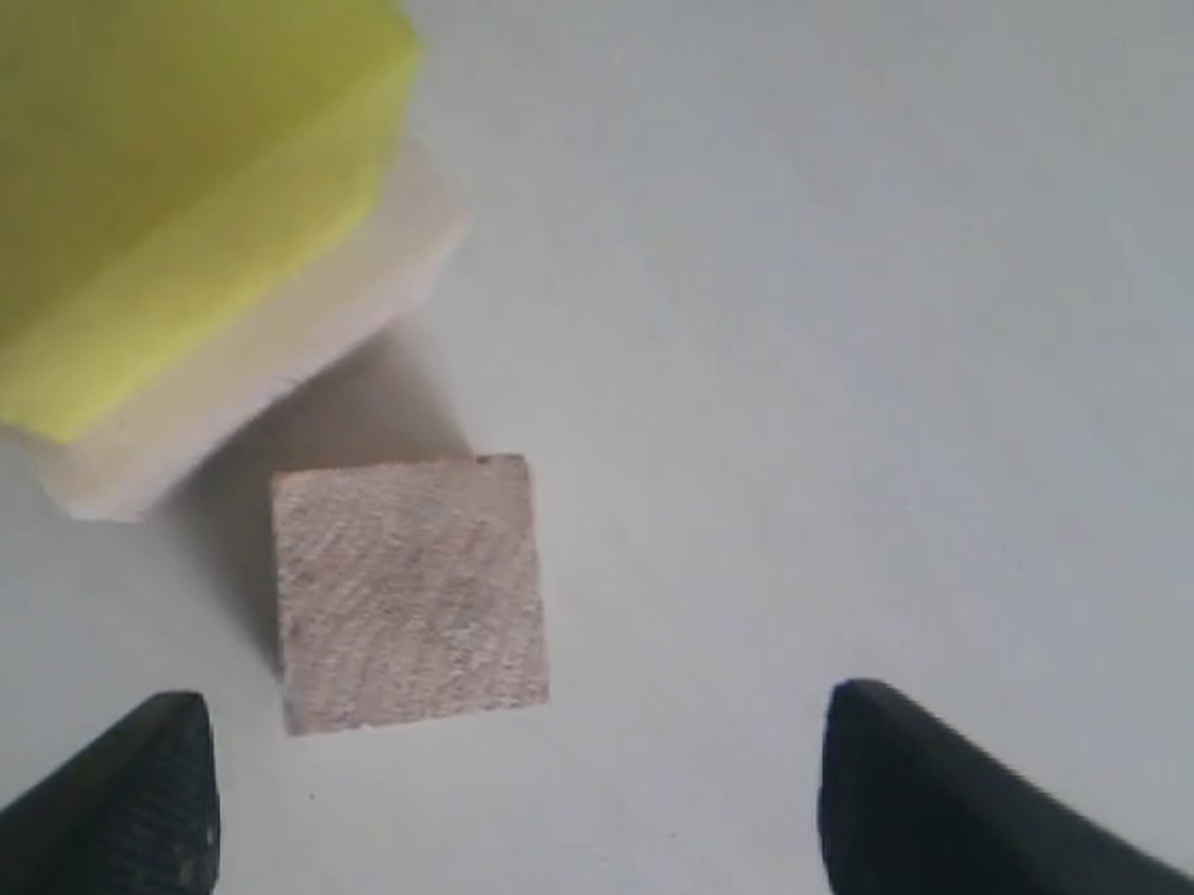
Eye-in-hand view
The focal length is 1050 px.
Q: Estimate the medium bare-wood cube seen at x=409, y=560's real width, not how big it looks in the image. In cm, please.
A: 4.8 cm.
